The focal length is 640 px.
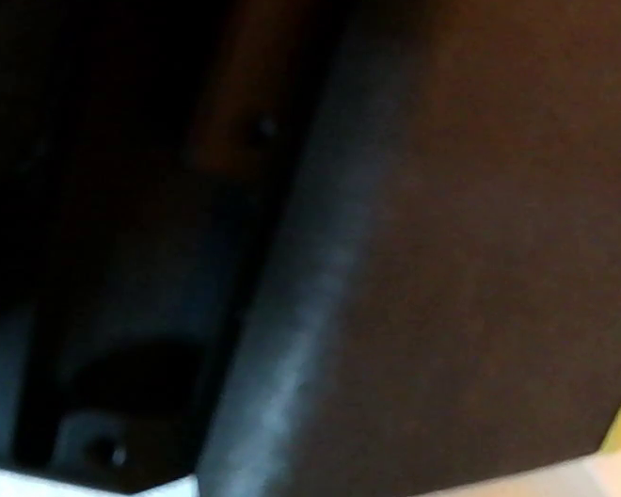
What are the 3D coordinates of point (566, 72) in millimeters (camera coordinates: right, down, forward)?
(18, -13, 41)

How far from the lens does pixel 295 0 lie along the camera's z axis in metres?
0.040

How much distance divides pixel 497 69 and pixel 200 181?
2.1 cm

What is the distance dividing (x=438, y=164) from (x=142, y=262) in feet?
0.069

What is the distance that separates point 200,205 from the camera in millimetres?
43

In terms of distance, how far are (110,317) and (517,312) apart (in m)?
0.029

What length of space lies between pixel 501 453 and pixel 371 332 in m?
0.017

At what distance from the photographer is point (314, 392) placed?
0.042 m

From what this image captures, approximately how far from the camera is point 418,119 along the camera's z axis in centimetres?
3.9

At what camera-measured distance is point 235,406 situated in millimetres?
45

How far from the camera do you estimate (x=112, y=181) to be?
1.60 inches

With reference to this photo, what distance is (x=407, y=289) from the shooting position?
4.1 centimetres

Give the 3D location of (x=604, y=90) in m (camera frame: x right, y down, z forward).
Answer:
(0.022, -0.012, 0.042)

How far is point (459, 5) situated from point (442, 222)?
0.047ft

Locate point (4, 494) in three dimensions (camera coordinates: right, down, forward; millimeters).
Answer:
(-84, 67, 150)

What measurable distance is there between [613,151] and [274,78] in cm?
2.6

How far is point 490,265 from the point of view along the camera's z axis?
0.043 meters

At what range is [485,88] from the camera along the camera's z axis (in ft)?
0.128
